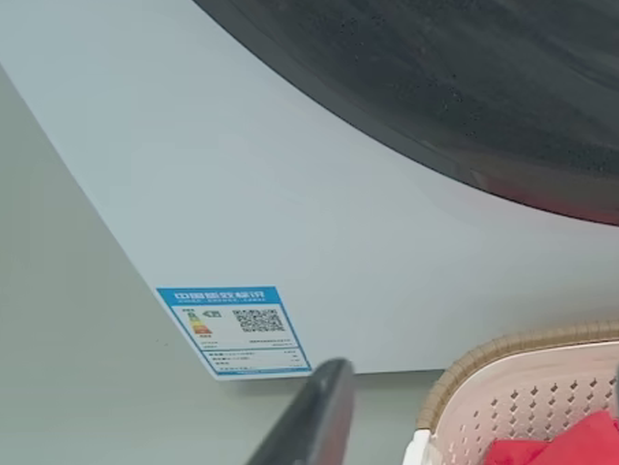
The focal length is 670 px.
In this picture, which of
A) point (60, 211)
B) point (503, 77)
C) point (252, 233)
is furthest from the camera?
point (60, 211)

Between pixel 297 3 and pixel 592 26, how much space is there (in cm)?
10.8

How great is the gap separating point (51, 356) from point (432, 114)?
1.424 ft

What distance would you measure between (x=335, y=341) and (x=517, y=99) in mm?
247

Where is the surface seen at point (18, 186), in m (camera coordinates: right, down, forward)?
(-0.269, -0.038, 0.730)

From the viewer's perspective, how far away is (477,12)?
252 millimetres

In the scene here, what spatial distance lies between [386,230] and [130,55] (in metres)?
0.144

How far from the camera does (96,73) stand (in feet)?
1.065

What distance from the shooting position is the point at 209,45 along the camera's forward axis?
302 mm

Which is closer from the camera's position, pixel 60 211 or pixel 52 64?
pixel 52 64

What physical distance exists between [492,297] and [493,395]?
0.068m

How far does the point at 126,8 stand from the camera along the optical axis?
29.7 centimetres

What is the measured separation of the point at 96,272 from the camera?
0.644 metres

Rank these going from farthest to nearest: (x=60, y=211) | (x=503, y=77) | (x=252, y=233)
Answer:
(x=60, y=211), (x=252, y=233), (x=503, y=77)

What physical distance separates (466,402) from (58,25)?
0.256 m

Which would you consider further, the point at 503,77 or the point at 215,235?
the point at 215,235

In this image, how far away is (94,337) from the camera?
597 millimetres

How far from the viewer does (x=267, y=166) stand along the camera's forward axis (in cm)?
34.8

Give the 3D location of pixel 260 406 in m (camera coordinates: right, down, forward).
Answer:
(-0.039, 0.136, 0.529)

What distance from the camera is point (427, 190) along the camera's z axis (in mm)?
345

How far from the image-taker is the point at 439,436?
0.342 m

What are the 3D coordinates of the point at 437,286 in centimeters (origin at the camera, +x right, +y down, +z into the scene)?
(7.7, 3.2, 40.5)

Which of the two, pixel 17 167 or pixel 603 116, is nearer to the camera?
pixel 603 116
